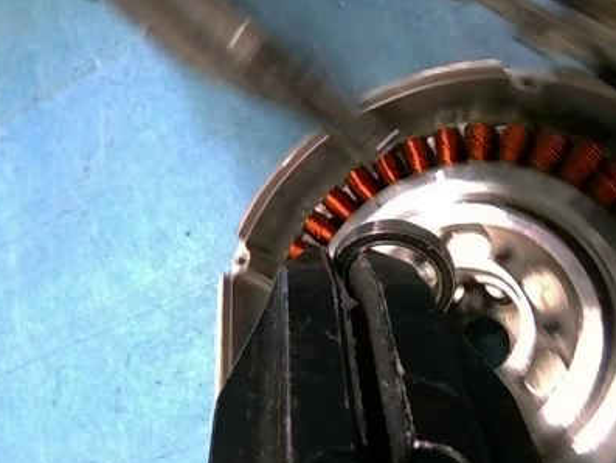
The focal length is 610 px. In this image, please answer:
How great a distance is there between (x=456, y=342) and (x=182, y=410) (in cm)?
10.1

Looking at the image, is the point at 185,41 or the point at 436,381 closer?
the point at 436,381

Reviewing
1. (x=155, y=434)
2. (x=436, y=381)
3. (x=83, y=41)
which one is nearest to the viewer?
(x=436, y=381)

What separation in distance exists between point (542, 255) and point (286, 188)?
5.0cm

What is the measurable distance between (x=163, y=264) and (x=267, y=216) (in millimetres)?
47

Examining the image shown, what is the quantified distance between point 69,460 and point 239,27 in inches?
4.97

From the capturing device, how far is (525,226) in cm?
11.2

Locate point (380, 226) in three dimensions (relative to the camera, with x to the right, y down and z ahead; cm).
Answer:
(1.3, -0.1, 11.2)

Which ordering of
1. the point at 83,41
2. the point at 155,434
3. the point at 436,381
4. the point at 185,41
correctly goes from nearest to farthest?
1. the point at 436,381
2. the point at 185,41
3. the point at 155,434
4. the point at 83,41

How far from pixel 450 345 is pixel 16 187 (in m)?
0.163

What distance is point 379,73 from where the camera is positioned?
0.151m

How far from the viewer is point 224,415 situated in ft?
0.217

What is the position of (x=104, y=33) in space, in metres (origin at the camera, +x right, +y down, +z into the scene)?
(-0.063, -0.062, 0.187)

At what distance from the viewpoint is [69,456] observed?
0.541 ft

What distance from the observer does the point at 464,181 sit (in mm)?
115

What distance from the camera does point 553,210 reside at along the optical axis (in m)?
0.111

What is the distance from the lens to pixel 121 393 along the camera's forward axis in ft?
0.531

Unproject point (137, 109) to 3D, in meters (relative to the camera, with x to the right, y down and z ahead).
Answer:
(-0.050, -0.035, 0.177)

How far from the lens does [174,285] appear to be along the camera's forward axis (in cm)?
16.1

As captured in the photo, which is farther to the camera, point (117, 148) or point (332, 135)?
point (117, 148)

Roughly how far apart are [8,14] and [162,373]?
0.456 ft

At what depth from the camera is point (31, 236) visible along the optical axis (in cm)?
18.4

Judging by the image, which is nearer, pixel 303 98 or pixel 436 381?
pixel 436 381
